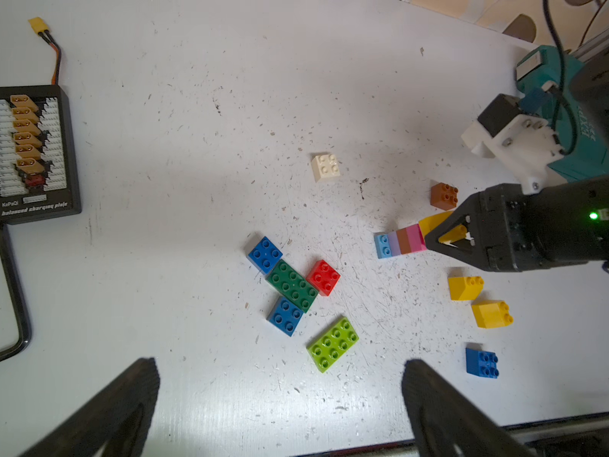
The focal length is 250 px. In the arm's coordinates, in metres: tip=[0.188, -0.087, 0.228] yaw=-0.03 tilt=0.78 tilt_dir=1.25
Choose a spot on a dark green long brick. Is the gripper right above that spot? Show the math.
Dark green long brick: at (287, 281)
Going straight down, the gripper lands at: (231, 325)
Error right in the picture ≈ 0.067 m
Error up in the picture ≈ 0.048 m
Picture right, in the arm's axes = (cos(yaw), sin(yaw)) = (cos(-0.03), sin(-0.03)) = (1.000, -0.030)
Picture up, in the arm's axes = (-sin(yaw), cos(yaw)) = (0.030, 1.000)
Move = error right × picture right + error up × picture up = 0.067 × (1.000, -0.030) + 0.048 × (0.030, 1.000) = (0.068, 0.046) m
New position = tip + move = (0.188, -0.087) + (0.068, 0.046) = (0.256, -0.041) m
Length of the move = √(0.068² + 0.046²) = 0.082 m
Lined up (within 0.02 m)? 0.082 ≥ 0.02, so no
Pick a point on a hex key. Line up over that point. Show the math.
Hex key: at (3, 354)
Going straight down, the gripper lands at: (231, 325)
Error right in the picture ≈ -0.213 m
Error up in the picture ≈ -0.018 m
Picture right, in the arm's axes = (cos(yaw), sin(yaw)) = (cos(-0.03), sin(-0.03)) = (1.000, -0.030)
Picture up, in the arm's axes = (-sin(yaw), cos(yaw)) = (0.030, 1.000)
Move = error right × picture right + error up × picture up = -0.213 × (1.000, -0.030) + (-0.018) × (0.030, 1.000) = (-0.214, -0.012) m
New position = tip + move = (0.188, -0.087) + (-0.214, -0.012) = (-0.026, -0.099) m
Length of the move = √((-0.214)² + (-0.012)²) = 0.214 m
Lined up to begin with (within 0.02 m)? 0.214 ≥ 0.02, so no
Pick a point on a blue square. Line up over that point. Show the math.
Blue square: at (285, 316)
Going straight down, the gripper lands at: (231, 325)
Error right in the picture ≈ 0.063 m
Error up in the picture ≈ 0.009 m
Picture right, in the arm's axes = (cos(yaw), sin(yaw)) = (cos(-0.03), sin(-0.03)) = (1.000, -0.030)
Picture up, in the arm's axes = (-sin(yaw), cos(yaw)) = (0.030, 1.000)
Move = error right × picture right + error up × picture up = 0.063 × (1.000, -0.030) + 0.009 × (0.030, 1.000) = (0.063, 0.007) m
New position = tip + move = (0.188, -0.087) + (0.063, 0.007) = (0.251, -0.080) m
Length of the move = √(0.063² + 0.007²) = 0.063 m
Lined up to begin with (within 0.02 m)? 0.063 ≥ 0.02, so no
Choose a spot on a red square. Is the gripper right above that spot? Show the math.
Red square: at (323, 277)
Going straight down, the gripper lands at: (231, 325)
Error right in the picture ≈ 0.113 m
Error up in the picture ≈ 0.053 m
Picture right, in the arm's axes = (cos(yaw), sin(yaw)) = (cos(-0.03), sin(-0.03)) = (1.000, -0.030)
Picture up, in the arm's axes = (-sin(yaw), cos(yaw)) = (0.030, 1.000)
Move = error right × picture right + error up × picture up = 0.113 × (1.000, -0.030) + 0.053 × (0.030, 1.000) = (0.115, 0.050) m
New position = tip + move = (0.188, -0.087) + (0.115, 0.050) = (0.303, -0.037) m
Length of the move = √(0.115² + 0.050²) = 0.125 m
Lined up (within 0.02 m)? 0.125 ≥ 0.02, so no
